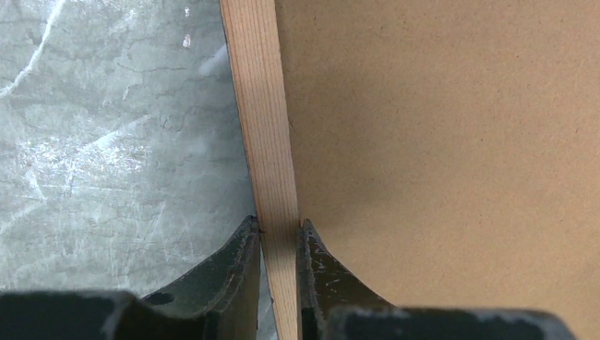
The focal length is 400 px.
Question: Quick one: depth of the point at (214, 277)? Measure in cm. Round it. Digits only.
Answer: 9

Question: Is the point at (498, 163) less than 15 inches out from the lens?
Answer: yes

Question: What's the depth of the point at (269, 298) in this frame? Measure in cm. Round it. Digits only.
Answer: 18

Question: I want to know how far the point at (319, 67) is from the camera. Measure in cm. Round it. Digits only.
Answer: 13

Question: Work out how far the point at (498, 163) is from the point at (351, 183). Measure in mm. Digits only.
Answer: 62

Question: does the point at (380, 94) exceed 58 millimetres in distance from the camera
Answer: yes

